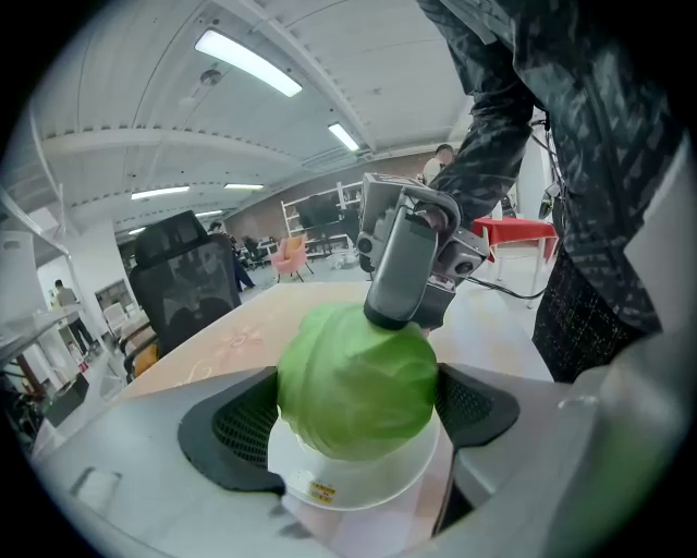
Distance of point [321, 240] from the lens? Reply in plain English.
Looks like 4.72 m.
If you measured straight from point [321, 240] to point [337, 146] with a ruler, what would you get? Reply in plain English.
The distance is about 2.56 m.
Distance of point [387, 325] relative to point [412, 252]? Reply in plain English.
About 0.04 m.
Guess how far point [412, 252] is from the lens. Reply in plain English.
Maybe 0.09 m.
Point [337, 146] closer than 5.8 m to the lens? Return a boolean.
true
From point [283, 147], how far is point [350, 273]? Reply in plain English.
It's about 3.23 m.
